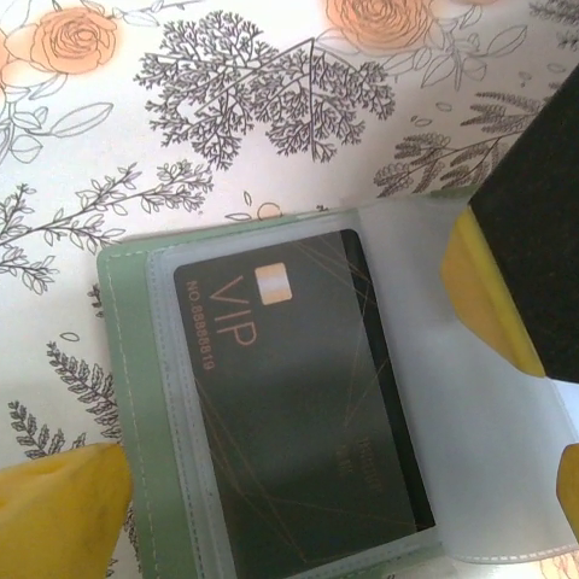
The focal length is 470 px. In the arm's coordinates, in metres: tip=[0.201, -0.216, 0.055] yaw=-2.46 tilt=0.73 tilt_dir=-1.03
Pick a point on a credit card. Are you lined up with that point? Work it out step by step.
Credit card: pixel (320, 485)
Where the gripper would land if lowered straight down: (344, 451)
Gap right in the picture ≈ -0.007 m
Gap up in the picture ≈ -0.009 m
Picture right, in the arm's axes = (cos(yaw), sin(yaw)) = (cos(-2.46), sin(-2.46)) = (-0.777, -0.630)
Picture up, in the arm's axes = (-sin(yaw), cos(yaw)) = (0.630, -0.777)
Move = gap right × picture right + gap up × picture up = -0.007 × (-0.777, -0.630) + (-0.009) × (0.630, -0.777) = (0.000, 0.011) m
Goal = tip + move = (0.201, -0.216) + (0.000, 0.011) = (0.201, -0.205) m
Distance to move = √(0.000² + 0.011²) = 0.011 m
Lined up (within 0.02 m)? 0.011 < 0.02, so yes
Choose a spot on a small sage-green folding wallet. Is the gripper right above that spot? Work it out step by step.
Small sage-green folding wallet: pixel (322, 428)
Where the gripper would land if lowered straight down: (344, 451)
Gap right in the picture ≈ -0.006 m
Gap up in the picture ≈ 0.006 m
Picture right, in the arm's axes = (cos(yaw), sin(yaw)) = (cos(-2.46), sin(-2.46)) = (-0.777, -0.630)
Picture up, in the arm's axes = (-sin(yaw), cos(yaw)) = (0.630, -0.777)
Move = gap right × picture right + gap up × picture up = -0.006 × (-0.777, -0.630) + 0.006 × (0.630, -0.777) = (0.008, -0.001) m
Goal = tip + move = (0.201, -0.216) + (0.008, -0.001) = (0.209, -0.217) m
Distance to move = √(0.008² + (-0.001)²) = 0.008 m
Lined up (within 0.02 m)? 0.008 < 0.02, so yes
